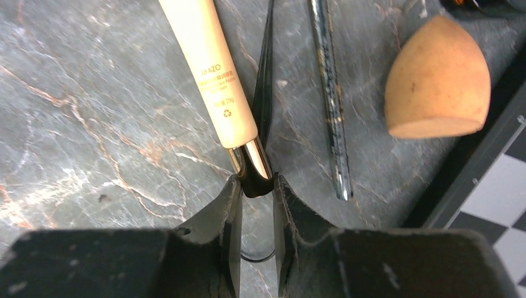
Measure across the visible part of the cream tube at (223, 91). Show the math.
Actual size ≈ 1.8 cm
Edges: (204, 100), (240, 84)
Size in pixels = √((240 − 204)² + (100 − 84)²) = 39 px
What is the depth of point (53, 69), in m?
0.126
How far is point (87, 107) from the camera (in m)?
0.133
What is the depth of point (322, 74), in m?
0.129
